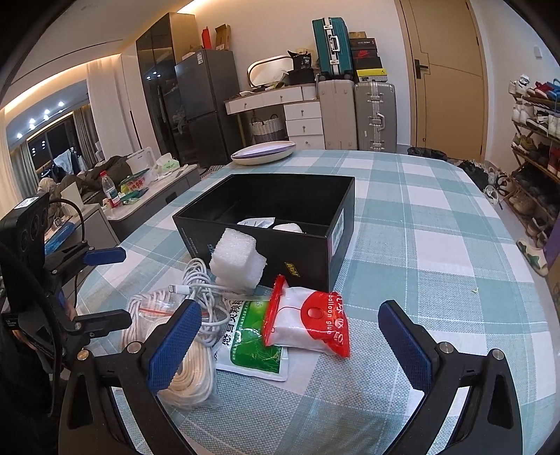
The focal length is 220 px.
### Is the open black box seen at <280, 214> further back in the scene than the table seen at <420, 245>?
Yep.

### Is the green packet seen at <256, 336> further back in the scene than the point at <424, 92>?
Nope.

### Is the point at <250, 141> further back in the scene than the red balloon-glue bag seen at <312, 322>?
Yep.

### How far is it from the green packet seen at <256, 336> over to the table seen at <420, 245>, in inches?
8.4 inches.

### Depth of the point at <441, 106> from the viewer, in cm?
144.3 centimeters.

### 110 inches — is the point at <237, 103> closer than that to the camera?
Yep.

